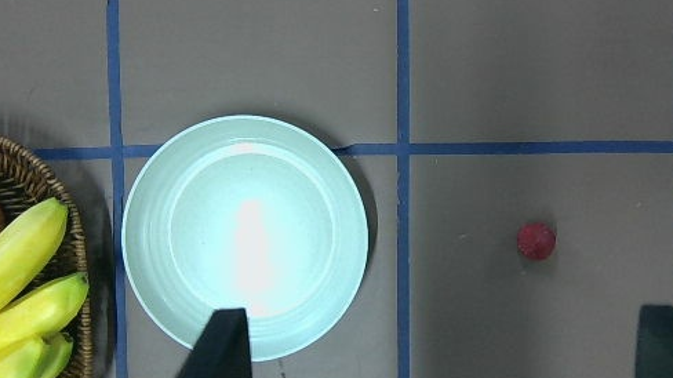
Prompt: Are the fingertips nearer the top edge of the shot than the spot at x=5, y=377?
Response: yes

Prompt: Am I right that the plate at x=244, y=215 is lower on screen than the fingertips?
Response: no

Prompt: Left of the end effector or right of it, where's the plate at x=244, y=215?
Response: left

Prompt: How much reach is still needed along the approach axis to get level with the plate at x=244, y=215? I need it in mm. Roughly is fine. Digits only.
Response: 359

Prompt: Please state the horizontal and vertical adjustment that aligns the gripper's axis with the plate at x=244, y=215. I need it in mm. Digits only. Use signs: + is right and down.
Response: [-144, 79]

